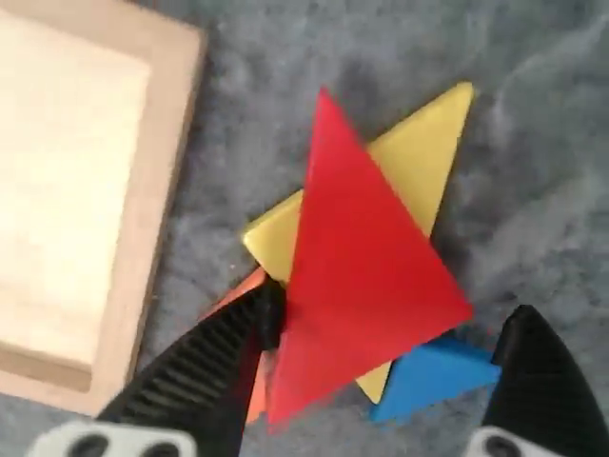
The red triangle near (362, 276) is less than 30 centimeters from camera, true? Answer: yes
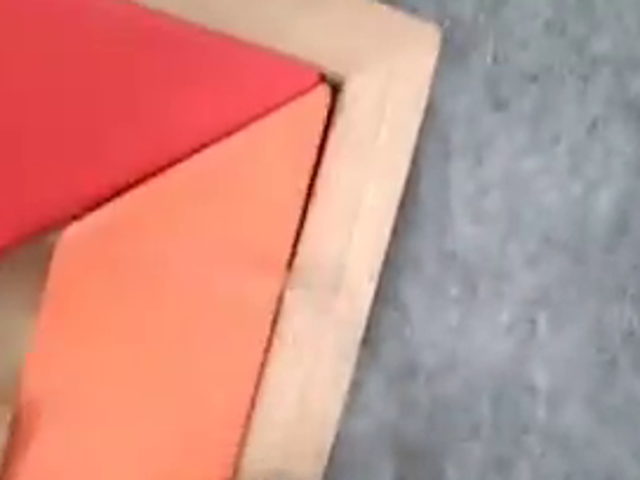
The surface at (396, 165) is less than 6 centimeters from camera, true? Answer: no
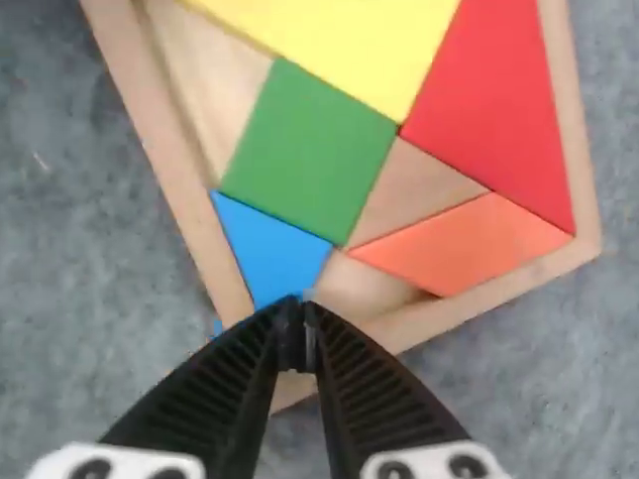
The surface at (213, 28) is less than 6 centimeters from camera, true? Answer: no
